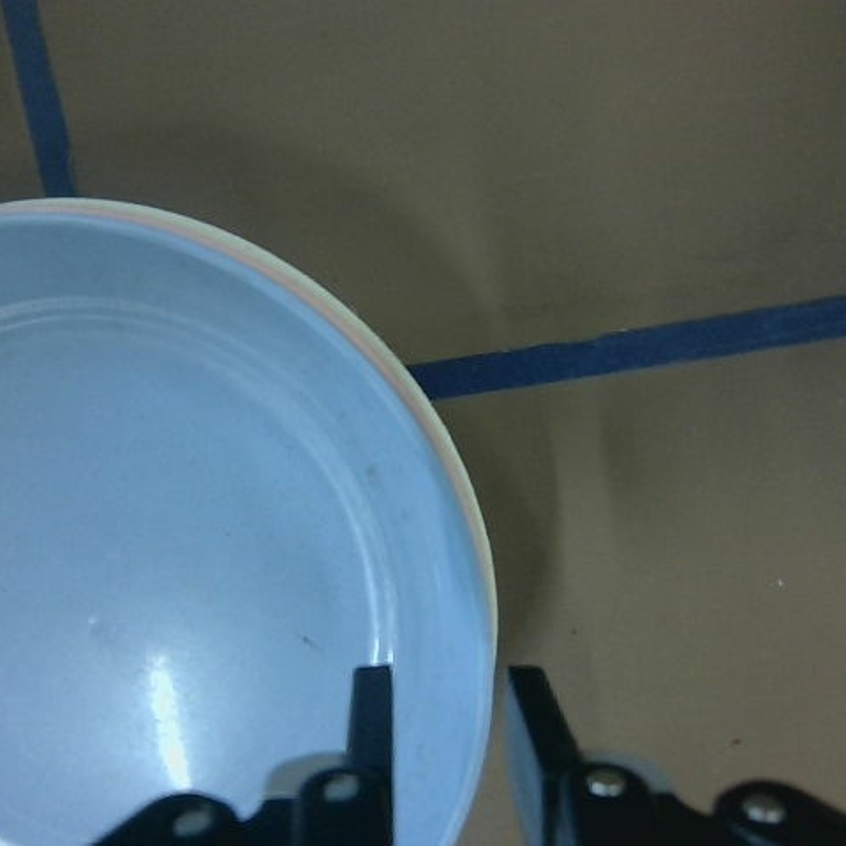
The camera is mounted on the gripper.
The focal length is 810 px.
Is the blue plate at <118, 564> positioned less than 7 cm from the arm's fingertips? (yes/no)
no

